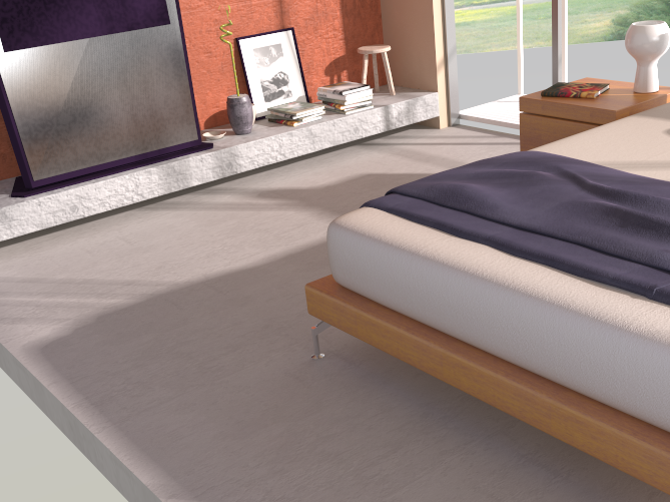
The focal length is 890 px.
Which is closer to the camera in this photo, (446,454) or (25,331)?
(446,454)

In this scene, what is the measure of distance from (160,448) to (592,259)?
59.8 inches

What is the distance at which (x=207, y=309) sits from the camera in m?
3.96

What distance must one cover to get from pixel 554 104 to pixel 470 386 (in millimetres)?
2302

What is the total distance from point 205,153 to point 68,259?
1.13 m

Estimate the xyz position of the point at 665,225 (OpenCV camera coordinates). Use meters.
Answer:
(0.99, -0.08, 2.62)

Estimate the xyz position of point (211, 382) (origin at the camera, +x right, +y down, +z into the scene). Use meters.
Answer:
(-0.46, 0.49, 3.33)

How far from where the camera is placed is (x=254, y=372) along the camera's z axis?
3369 mm

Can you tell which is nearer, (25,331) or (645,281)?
(645,281)

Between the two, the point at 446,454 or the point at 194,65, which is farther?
the point at 194,65

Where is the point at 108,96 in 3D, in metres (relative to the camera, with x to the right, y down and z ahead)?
(-1.28, -0.87, 5.12)

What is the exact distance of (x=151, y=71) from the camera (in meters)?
5.25

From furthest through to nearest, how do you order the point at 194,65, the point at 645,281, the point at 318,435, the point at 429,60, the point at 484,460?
the point at 429,60
the point at 194,65
the point at 318,435
the point at 484,460
the point at 645,281

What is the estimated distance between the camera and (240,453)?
113 inches

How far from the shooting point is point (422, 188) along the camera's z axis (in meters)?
3.30

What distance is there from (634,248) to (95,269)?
291 cm

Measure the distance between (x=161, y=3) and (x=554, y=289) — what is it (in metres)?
3.54

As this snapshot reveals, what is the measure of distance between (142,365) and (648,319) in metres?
2.05

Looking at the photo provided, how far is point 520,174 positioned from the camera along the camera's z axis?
332 centimetres

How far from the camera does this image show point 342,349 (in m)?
3.47

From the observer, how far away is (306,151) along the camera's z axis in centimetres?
588

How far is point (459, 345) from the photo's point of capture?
9.01 ft

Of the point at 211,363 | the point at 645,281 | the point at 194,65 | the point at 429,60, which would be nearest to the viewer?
the point at 645,281
